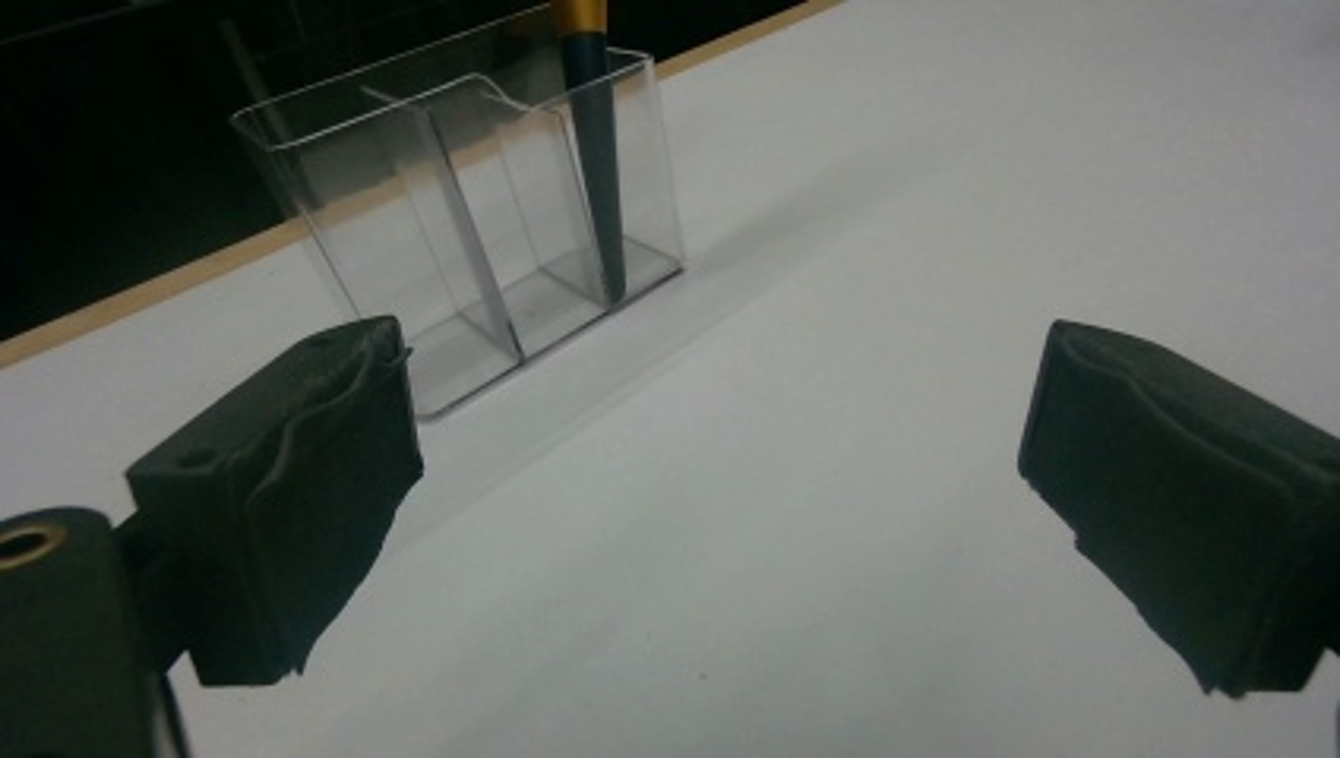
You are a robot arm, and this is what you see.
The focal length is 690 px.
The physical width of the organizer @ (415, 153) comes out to 0.12 m.
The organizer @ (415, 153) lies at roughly 0.20 m from the camera.
